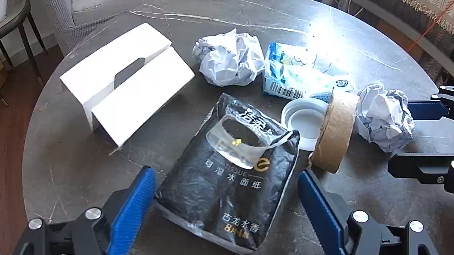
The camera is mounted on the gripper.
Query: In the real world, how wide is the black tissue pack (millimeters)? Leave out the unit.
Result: 55
